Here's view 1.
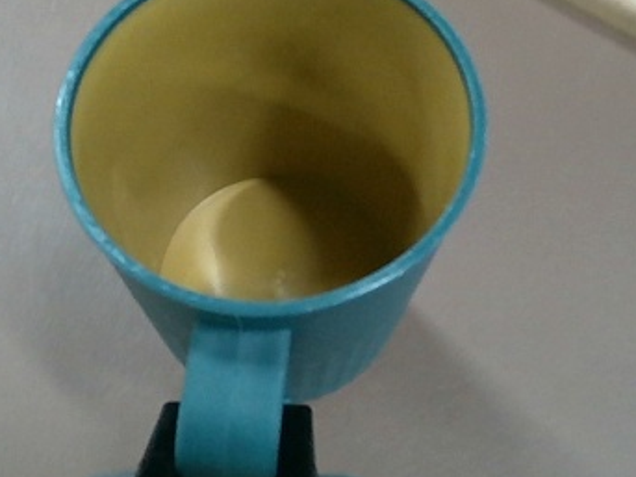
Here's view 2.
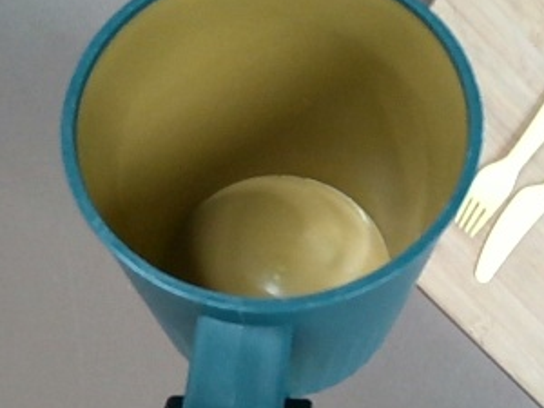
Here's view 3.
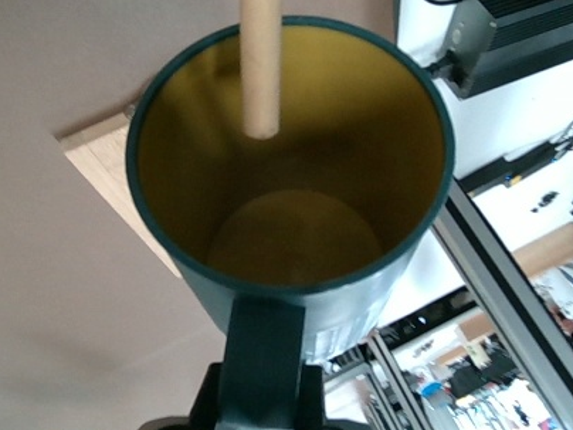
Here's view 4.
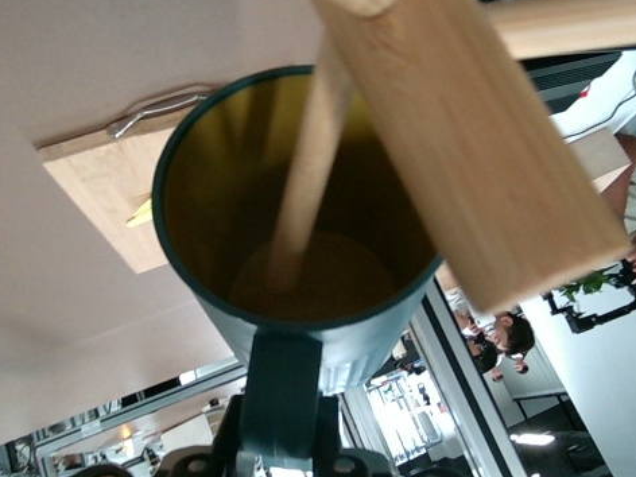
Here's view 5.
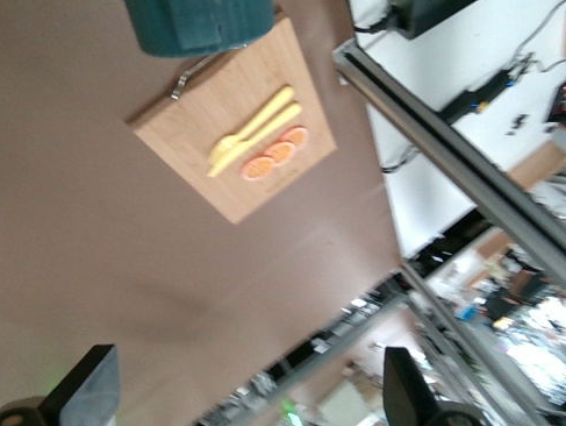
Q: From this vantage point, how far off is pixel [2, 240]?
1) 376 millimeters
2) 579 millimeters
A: 2
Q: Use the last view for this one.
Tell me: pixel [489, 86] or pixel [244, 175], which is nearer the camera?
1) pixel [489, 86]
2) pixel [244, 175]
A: 2
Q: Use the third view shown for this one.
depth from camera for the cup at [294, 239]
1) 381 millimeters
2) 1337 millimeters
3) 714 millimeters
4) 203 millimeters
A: 4
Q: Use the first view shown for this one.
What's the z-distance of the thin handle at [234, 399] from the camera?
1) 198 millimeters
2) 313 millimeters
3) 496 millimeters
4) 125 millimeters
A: 4
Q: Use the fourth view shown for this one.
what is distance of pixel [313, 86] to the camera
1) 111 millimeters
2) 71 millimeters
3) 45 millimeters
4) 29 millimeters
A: 1
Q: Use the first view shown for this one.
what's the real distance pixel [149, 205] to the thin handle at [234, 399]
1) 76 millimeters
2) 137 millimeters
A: 1
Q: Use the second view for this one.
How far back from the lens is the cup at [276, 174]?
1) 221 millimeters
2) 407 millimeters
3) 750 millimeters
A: 1
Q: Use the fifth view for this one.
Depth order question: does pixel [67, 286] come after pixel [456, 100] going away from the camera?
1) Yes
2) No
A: 2
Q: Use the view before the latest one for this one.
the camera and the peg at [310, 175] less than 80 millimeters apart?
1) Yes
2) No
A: 2
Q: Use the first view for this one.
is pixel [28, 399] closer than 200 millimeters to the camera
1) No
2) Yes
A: 1
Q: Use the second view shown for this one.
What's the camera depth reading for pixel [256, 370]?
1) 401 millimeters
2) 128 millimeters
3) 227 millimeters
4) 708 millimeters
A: 2
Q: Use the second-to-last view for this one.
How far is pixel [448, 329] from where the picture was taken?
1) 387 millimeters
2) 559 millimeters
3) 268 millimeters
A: 2
